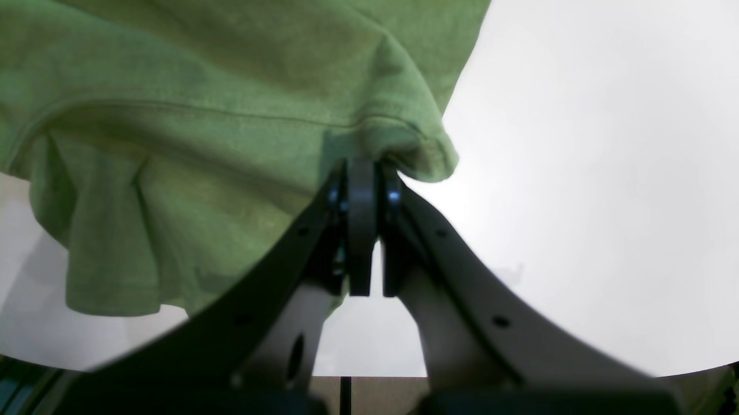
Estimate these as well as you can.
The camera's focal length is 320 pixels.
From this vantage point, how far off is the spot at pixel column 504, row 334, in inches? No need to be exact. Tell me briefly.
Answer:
Somewhere near 2 in.
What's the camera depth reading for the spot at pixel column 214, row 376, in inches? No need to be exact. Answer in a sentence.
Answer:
That's 2 in.
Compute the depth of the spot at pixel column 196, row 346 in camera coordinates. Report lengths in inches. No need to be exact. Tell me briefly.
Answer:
2 in.
